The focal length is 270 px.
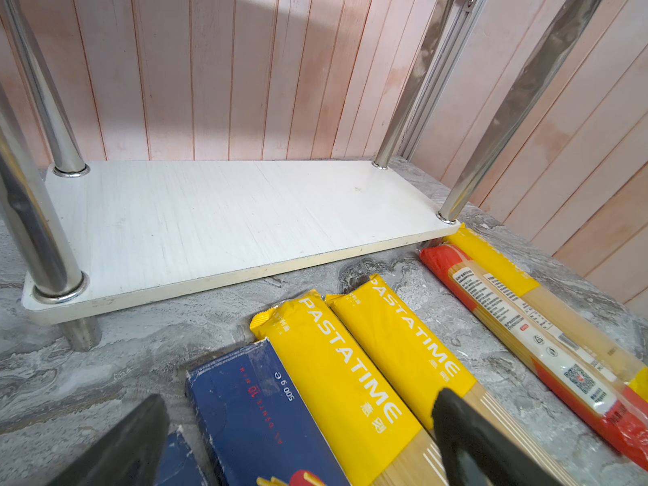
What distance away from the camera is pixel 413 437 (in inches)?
8.42

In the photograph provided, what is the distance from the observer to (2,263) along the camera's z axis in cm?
23.9

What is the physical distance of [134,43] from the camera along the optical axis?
37.6cm

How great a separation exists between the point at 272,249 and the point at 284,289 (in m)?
0.07

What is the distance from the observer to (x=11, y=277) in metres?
0.23

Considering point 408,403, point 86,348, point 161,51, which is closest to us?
point 86,348

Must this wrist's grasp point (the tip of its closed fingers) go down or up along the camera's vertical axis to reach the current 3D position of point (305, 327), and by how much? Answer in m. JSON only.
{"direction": "down", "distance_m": 0.023}

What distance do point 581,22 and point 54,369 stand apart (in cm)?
55.5

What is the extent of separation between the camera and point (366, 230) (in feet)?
1.13

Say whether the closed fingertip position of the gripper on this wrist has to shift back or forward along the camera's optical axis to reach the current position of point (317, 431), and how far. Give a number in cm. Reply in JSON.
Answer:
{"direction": "forward", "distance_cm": 9.7}

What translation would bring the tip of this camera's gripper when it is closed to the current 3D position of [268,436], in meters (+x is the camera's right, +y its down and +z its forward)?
(-0.028, 0.066, 0.081)

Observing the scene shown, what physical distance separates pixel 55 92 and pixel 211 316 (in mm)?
238

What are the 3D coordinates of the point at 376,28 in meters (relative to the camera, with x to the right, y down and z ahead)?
(0.108, -0.426, 0.601)

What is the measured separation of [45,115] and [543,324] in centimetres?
59.7

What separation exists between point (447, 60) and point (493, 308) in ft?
2.12

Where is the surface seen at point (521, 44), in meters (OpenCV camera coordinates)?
(0.427, -0.406, 0.646)

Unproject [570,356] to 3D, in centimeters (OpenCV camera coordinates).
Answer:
(28.6, 12.4, 34.1)

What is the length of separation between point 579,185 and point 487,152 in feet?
1.29

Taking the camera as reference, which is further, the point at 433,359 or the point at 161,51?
the point at 161,51

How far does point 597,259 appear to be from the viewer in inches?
23.79

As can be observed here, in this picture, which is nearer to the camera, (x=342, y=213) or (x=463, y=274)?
(x=342, y=213)

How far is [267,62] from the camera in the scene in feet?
1.65

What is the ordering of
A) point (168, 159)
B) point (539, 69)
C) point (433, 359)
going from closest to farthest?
point (433, 359) < point (539, 69) < point (168, 159)

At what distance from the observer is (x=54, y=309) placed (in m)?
0.17

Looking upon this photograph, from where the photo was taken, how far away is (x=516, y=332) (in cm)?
35.7

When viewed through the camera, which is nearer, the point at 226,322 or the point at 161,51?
the point at 226,322

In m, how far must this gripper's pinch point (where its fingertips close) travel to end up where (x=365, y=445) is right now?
0.14
